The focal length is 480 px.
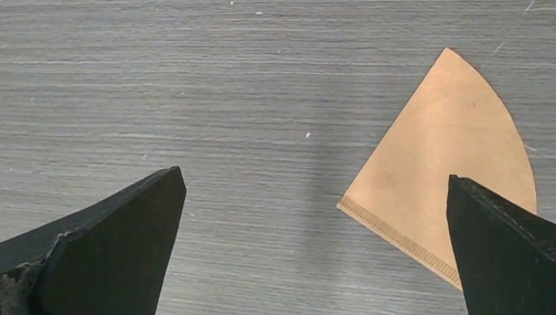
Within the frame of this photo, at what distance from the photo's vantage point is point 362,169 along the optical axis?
0.291 meters

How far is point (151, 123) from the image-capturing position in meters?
0.335

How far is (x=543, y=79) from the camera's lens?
26.6 cm

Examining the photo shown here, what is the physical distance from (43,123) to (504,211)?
0.338 metres

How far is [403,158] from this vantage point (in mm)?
284

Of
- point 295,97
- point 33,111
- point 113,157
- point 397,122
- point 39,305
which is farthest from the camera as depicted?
point 33,111

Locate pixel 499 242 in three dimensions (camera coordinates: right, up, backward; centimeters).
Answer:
(5.0, -1.9, -10.4)

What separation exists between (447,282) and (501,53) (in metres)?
0.140

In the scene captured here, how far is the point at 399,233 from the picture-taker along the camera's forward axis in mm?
280

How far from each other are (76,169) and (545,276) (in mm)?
325

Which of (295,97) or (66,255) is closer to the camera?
(66,255)

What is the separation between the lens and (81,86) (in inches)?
13.94

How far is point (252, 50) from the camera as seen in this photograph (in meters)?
0.320

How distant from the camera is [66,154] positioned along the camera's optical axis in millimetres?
351

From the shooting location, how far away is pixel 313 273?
29.3 cm

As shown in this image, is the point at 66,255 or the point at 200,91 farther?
the point at 200,91

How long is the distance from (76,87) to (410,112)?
23.7 centimetres

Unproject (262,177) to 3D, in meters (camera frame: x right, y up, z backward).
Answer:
(-0.009, -0.012, -0.309)

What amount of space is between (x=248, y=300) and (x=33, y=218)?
16.7 cm

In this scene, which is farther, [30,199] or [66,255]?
[30,199]

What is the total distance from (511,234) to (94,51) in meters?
0.329

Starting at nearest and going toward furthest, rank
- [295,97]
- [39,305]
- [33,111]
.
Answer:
[39,305], [295,97], [33,111]

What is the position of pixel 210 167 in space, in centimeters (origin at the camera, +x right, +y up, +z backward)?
(-4.4, -0.6, -31.9)
